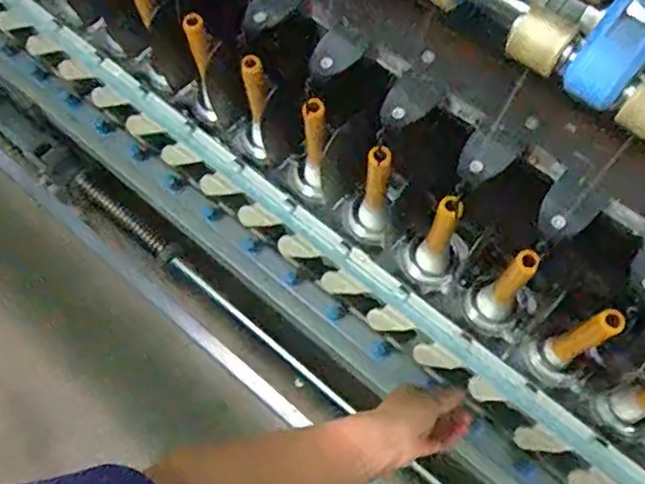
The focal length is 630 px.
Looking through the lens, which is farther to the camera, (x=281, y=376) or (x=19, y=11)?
(x=281, y=376)

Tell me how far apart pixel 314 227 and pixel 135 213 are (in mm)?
871

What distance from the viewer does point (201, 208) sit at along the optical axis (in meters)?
0.856

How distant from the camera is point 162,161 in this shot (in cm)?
86.6

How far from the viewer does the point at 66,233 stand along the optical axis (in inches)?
59.60

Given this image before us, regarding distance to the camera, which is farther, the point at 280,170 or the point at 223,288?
the point at 223,288

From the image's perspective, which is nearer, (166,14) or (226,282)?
(166,14)

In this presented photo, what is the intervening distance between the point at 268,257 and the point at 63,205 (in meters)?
0.802

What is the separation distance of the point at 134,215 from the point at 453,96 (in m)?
1.050

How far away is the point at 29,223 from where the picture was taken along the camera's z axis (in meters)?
1.524

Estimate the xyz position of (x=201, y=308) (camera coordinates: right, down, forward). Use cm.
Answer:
(-28.8, 16.0, 151.2)

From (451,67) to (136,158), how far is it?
0.551 meters

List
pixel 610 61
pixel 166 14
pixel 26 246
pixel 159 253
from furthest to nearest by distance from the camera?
pixel 26 246 → pixel 159 253 → pixel 166 14 → pixel 610 61

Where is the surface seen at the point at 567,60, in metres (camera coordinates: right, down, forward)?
(0.130, -0.096, 0.336)

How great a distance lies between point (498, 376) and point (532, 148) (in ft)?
0.692

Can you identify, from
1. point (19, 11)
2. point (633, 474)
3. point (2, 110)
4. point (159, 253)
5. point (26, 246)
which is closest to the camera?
point (633, 474)

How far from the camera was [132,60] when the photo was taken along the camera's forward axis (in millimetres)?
692

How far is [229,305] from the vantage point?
57.31 inches

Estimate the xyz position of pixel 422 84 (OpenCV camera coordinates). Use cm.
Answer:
(7.7, -12.1, 48.6)

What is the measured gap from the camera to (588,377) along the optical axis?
21.77 inches

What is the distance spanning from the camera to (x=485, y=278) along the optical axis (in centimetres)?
57.7

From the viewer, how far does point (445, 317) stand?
58.0 cm

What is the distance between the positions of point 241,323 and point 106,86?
74.1cm
